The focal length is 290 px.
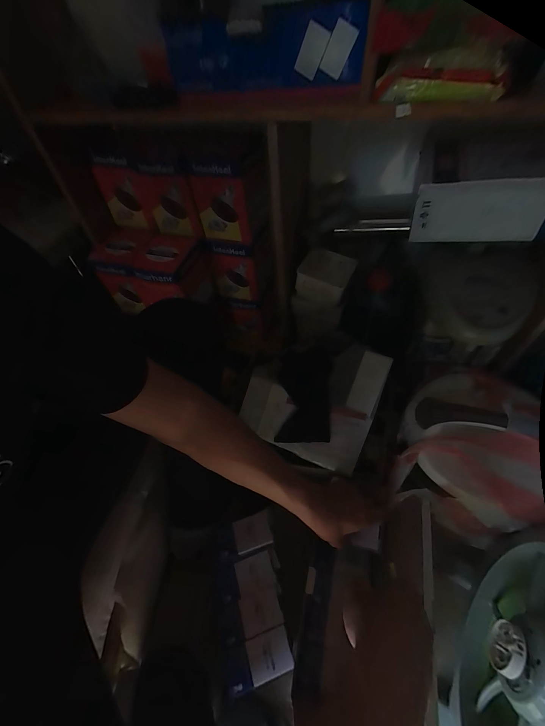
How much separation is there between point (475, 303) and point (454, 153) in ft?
0.781

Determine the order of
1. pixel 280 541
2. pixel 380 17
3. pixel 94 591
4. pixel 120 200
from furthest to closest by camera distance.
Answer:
pixel 120 200 > pixel 280 541 > pixel 94 591 > pixel 380 17

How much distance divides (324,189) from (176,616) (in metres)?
0.857

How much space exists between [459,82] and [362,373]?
0.404 m

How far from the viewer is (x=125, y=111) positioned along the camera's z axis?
0.515 metres

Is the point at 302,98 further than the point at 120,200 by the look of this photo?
No

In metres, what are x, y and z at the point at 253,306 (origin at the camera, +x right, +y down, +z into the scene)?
(-0.052, -0.155, 0.787)

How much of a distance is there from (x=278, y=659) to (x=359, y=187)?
865 mm

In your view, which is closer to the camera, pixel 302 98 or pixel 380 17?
pixel 380 17

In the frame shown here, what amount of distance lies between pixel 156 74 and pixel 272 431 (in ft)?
2.121

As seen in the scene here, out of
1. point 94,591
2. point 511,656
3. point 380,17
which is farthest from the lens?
point 94,591

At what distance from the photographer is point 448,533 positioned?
589 mm

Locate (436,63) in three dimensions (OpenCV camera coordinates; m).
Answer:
(0.182, -0.334, 0.321)

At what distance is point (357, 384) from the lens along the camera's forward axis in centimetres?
55.4

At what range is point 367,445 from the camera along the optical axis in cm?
67.6

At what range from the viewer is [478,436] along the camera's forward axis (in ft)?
1.655

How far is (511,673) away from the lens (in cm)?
36.0

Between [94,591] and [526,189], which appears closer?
[526,189]

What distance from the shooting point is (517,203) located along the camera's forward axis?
0.428 meters

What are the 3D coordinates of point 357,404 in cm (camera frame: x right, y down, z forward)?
(16.4, 7.9, 55.5)

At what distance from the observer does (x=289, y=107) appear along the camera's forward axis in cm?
40.5

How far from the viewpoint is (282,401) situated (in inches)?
22.54

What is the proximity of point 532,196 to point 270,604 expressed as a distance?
77.3 cm
